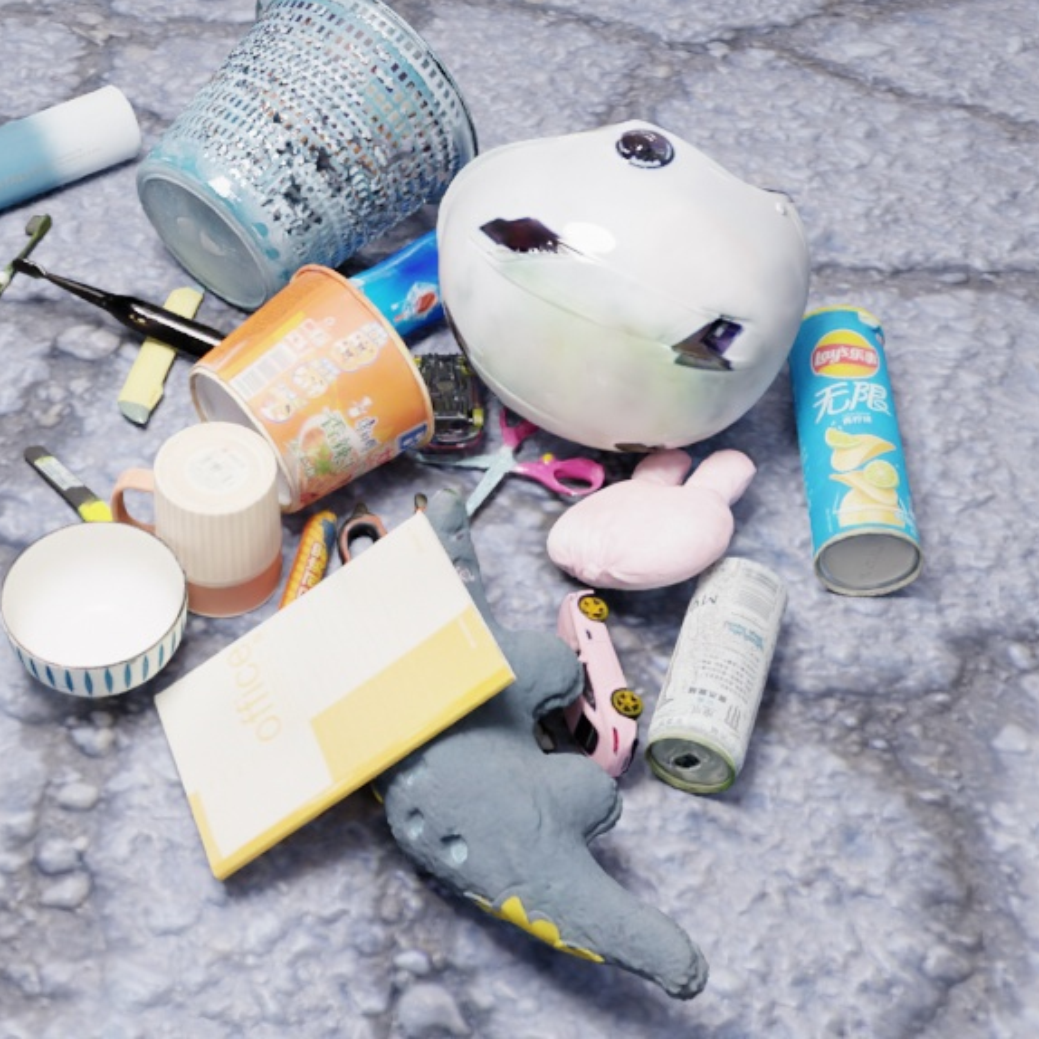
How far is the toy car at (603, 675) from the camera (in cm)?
102.5
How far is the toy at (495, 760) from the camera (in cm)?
96.2
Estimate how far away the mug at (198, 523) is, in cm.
108.4
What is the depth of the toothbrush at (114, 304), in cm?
124.7
